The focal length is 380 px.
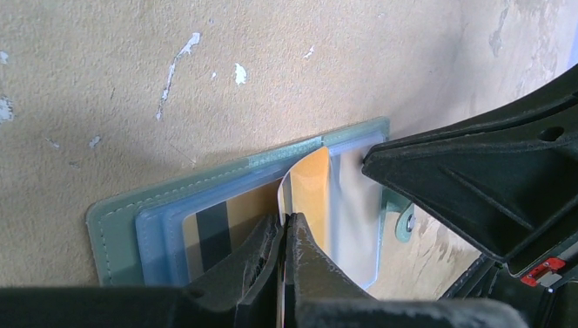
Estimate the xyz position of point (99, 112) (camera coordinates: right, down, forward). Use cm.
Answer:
(-5.2, -1.4, 10.5)

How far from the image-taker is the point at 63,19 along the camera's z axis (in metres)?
0.094

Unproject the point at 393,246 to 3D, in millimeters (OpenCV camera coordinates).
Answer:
(73, 58, 261)

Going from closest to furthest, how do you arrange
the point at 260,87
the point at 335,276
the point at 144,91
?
1. the point at 335,276
2. the point at 144,91
3. the point at 260,87

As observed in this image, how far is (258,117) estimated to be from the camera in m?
0.145

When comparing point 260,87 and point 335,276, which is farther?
point 260,87

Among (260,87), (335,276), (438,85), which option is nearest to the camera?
(335,276)

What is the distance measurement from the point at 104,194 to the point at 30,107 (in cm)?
3.1

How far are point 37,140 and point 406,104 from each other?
0.188 metres

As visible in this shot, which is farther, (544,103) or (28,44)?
(544,103)

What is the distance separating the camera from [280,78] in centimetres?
14.8

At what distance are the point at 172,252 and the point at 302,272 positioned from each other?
6.2cm

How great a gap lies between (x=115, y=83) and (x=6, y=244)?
0.050 meters

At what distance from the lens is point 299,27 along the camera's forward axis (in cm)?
14.9

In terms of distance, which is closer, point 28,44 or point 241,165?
point 28,44

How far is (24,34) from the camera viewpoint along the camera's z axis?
8.9cm

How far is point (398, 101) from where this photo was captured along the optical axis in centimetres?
21.6

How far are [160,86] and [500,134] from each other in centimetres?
13.7

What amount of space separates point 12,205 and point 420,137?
0.515ft

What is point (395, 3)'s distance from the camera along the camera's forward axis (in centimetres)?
19.1

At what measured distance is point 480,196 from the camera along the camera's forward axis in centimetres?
17.1

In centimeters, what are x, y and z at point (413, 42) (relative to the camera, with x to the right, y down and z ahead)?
(7.3, -7.1, 21.3)

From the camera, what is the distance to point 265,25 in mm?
137
